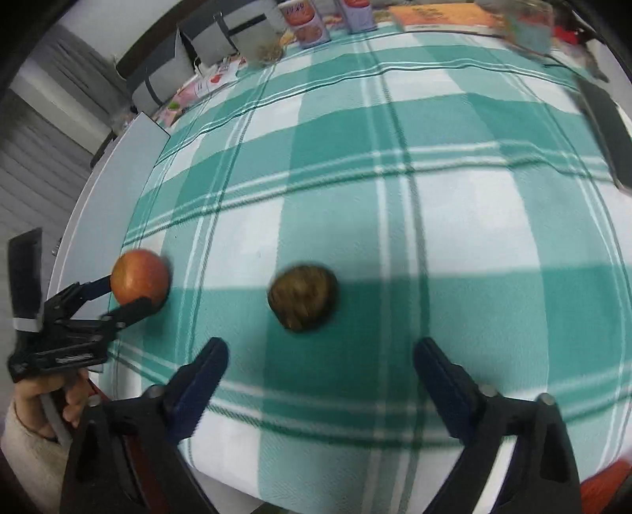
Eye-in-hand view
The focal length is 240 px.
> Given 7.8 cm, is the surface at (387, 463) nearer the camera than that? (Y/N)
N
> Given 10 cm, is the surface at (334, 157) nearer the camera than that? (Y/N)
N
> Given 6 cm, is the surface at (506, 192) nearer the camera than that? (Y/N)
N
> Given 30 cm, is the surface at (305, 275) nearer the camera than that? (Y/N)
Y
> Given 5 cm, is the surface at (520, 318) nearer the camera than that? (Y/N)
N
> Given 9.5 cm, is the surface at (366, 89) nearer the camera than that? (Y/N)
N
